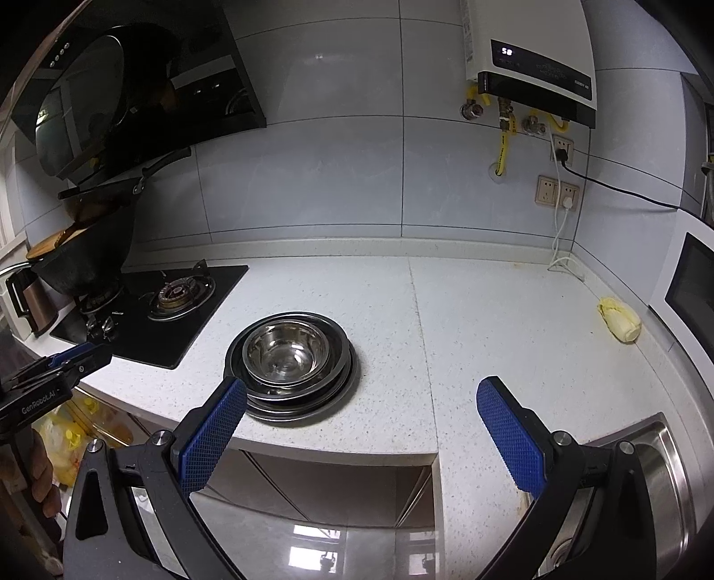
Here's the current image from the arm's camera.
**Is pixel x=582, y=370 further away from the camera than pixel x=260, y=283?**
no

**what depth is pixel x=417, y=324 at
(Unit: inches) A rough figure will do. Write numbers in words.**
nineteen inches

**depth of pixel x=469, y=335 relative to pixel x=393, y=403, how much more
(Unit: inches) A rough figure will do. Write numbers in words.**
four inches

**Please estimate how far pixel x=422, y=388 lies from pixel x=393, y=403. (Unit: inches) A rough figure will do. Write numbers in words.**
two inches

**What distance is pixel x=422, y=388 from the camera at (inches)? A rough figure will do. Write numbers in words.**
fourteen inches

**How far is it from pixel x=582, y=370 over to pixel x=260, y=283 (inches)? A rough figure will do. Write numbers in words.**
twenty-eight inches

**Tell me the distance between pixel x=417, y=324 and pixel x=469, y=335. (Unit: inches) A rough figure will do. Write numbers in words.**
four inches

**Can you tell how far pixel x=445, y=401 is from the camera (inches)? A rough figure will do. Write numbers in words.**
thirteen inches

